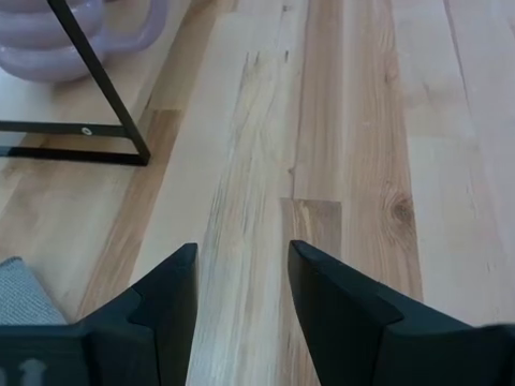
- What's the offset between my fingertips and the handle, per axis of my own frame in inches?
- The fingertips need to go 3.2 inches to the left, 3.0 inches up and 7.8 inches forward.
- Tell me how to nudge the arm so it's aiming right at the lilac mug. Give it in inches.
- It needs 5.2 inches to the left and 2.6 inches up.
- fingers -> the grey cloth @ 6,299: lateral, vertical, depth in inches?
- Head 5.2 inches to the left, 2.9 inches down and 3.0 inches forward.
- What planar nudge makes the fingers point straight at the thin dark bar @ 71,26 in inches?
- Just 3.3 inches to the left and 3.1 inches up.
- What's the along-axis gap between the gripper tips and the thin dark bar @ 71,26 in inches?
- Estimated 4.2 inches.
